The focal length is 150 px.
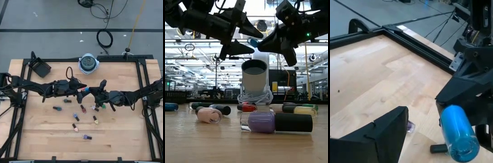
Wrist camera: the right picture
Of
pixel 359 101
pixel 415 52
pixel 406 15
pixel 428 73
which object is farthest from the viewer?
pixel 406 15

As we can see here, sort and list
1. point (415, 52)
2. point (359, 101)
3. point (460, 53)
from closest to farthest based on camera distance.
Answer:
point (359, 101) → point (415, 52) → point (460, 53)

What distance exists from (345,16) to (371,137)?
2815 mm

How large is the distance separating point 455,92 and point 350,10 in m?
3.05

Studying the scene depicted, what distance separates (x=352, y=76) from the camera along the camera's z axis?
1.187 ft

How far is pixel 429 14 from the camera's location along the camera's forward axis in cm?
435.9

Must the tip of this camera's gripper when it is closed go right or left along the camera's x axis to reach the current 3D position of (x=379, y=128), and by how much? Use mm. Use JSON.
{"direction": "left", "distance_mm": 41}

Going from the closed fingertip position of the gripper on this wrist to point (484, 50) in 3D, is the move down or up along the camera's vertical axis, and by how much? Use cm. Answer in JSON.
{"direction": "up", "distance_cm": 5.0}

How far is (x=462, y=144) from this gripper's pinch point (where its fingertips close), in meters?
0.03

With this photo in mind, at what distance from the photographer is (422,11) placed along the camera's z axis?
4287 millimetres

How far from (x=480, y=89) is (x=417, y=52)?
443 millimetres

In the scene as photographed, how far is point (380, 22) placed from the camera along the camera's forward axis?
2.71 metres

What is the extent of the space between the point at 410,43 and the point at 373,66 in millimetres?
202

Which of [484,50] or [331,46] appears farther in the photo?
[331,46]

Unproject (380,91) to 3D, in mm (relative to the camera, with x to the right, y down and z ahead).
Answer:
(-68, 24, 352)

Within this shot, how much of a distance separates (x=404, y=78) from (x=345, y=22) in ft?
7.53

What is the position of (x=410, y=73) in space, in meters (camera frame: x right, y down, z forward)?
(-0.002, -0.025, 0.443)

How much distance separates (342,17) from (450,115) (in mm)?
2733

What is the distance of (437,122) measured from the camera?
0.33 metres

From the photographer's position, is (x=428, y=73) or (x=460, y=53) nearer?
(x=428, y=73)

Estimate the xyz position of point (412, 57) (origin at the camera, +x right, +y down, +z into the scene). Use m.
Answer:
(0.007, -0.082, 0.515)

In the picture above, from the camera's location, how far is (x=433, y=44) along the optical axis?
0.65 metres

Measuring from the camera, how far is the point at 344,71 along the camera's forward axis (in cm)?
36.7

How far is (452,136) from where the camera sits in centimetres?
7.9

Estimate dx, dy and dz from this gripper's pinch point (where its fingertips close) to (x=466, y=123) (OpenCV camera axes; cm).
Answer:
(0.6, 0.6, -2.2)

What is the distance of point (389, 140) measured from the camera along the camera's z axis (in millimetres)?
72
